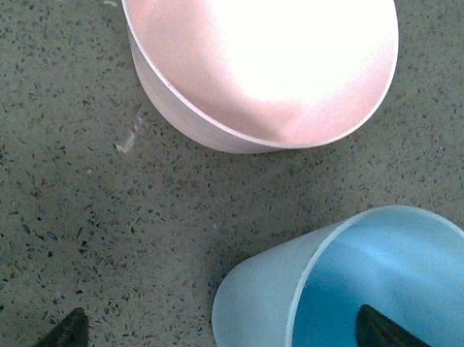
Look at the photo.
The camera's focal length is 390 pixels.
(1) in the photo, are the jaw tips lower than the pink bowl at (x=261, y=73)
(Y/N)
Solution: Y.
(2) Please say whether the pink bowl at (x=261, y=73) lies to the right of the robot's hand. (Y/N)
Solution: Y
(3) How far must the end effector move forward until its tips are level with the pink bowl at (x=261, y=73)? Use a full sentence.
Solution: The pink bowl at (x=261, y=73) lies ahead of the gripper tips, along the gripper axis, by 133 millimetres.
